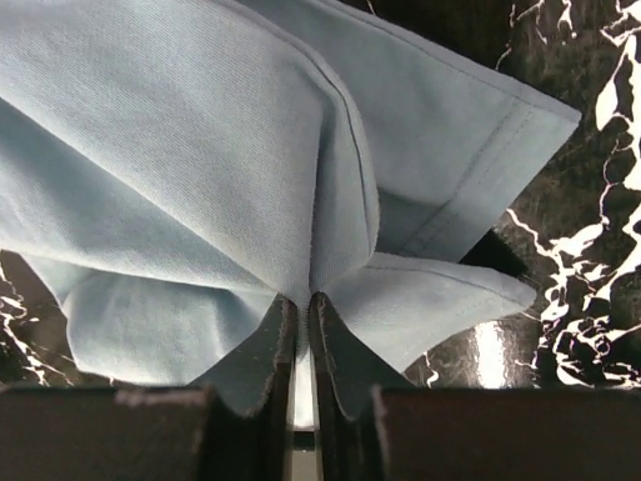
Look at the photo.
Does pixel 25,104 lie beyond 250 millimeters of the camera? (yes/no)
=> no
i need the depth for pixel 251,356
Roughly is fine.
=> about 95 millimeters
Estimate depth: pixel 265,236. Roughly is fine.
=> about 155 millimeters
I'm checking: pixel 511,305 further than 120 millimeters from the camera? (yes/no)
=> yes
Need to know if pixel 615,319 is further from the camera than pixel 159,53. (yes/no)
=> yes
How much distance separates the camera from pixel 83,170? Roughly is fine.
=> about 181 millimeters
Estimate the distance that separates pixel 511,305 and pixel 159,53. Roughly is fine.
=> about 162 millimeters
